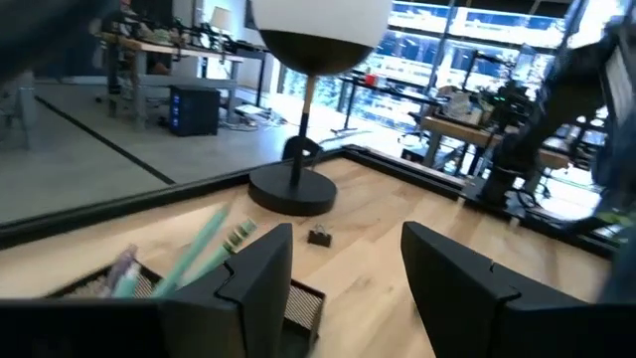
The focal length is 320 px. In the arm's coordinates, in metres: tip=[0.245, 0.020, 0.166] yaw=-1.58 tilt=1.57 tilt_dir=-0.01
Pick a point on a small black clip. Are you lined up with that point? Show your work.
Small black clip: at (319, 236)
Going straight down, the gripper lands: below the image
Error right in the image ~ 0.027 m
Error up in the image ~ 0.287 m
Image right, in the arm's axes = (cos(yaw), sin(yaw)) = (cos(-1.58), sin(-1.58)) = (-0.009, -1.000)
Image up, in the arm's axes = (-sin(yaw), cos(yaw)) = (1.000, -0.009)
Move = error right * image right + error up * image up = 0.027 * (-0.009, -1.000) + 0.287 * (1.000, -0.009) = (0.287, -0.030) m
New position = tip + move = (0.245, 0.020) + (0.287, -0.030) = (0.532, -0.010) m
Length of the move = sqrt(0.287**2 + (-0.030)**2) = 0.289 m
Lined up (within 0.02 m)? 0.289 >= 0.02, so no
